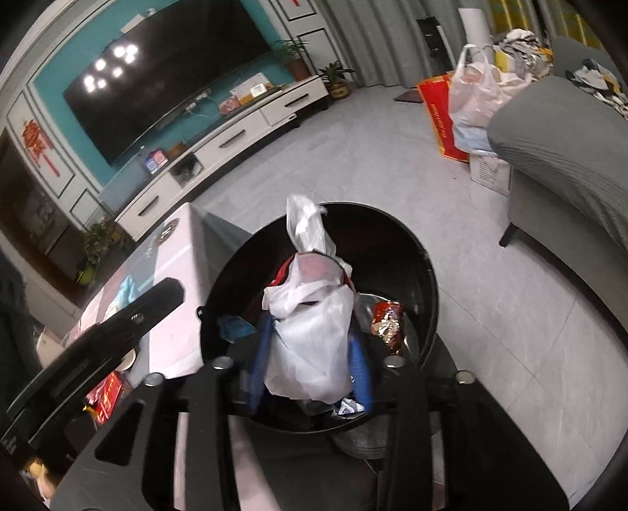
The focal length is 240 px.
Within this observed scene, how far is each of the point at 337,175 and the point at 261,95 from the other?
3.857 feet

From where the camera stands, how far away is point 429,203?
76.3 centimetres

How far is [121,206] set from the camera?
1.475 m

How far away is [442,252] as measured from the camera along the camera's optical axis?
0.629 m

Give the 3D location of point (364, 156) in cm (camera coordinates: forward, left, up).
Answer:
(112.1, -26.8, 49.7)

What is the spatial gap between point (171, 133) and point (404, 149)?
5.774 ft

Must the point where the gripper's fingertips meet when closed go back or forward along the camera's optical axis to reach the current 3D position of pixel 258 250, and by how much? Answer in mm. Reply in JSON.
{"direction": "forward", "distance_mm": 150}

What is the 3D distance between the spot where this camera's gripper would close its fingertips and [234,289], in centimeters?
16.2

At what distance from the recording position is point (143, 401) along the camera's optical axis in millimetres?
52

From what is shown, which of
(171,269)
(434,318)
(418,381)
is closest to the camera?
(418,381)

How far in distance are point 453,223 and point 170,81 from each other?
2.098 m

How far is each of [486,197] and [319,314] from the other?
2.785ft

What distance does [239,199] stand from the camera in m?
1.380

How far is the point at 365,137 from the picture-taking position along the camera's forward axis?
4.106 feet

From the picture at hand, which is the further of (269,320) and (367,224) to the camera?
(367,224)

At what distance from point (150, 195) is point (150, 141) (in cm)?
49.5

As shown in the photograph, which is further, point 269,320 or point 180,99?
point 180,99

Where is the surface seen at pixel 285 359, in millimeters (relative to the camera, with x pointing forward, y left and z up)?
(108, 13, -50)

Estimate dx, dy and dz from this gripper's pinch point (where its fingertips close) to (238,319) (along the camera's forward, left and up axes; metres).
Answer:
(0.123, 0.082, -0.034)

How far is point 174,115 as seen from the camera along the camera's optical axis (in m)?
1.492

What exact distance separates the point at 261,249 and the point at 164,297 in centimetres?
16.5

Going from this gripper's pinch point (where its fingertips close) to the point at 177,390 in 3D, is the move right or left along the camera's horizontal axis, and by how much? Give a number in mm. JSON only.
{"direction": "left", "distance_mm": 49}

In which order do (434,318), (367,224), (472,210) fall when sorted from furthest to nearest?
(472,210) > (367,224) > (434,318)

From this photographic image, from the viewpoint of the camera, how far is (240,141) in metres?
1.660

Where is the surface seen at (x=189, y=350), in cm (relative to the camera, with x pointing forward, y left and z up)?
(22.1, 13.0, -10.2)

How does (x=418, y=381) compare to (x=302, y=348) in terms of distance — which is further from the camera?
(x=302, y=348)

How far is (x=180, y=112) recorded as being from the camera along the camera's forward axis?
4.935ft
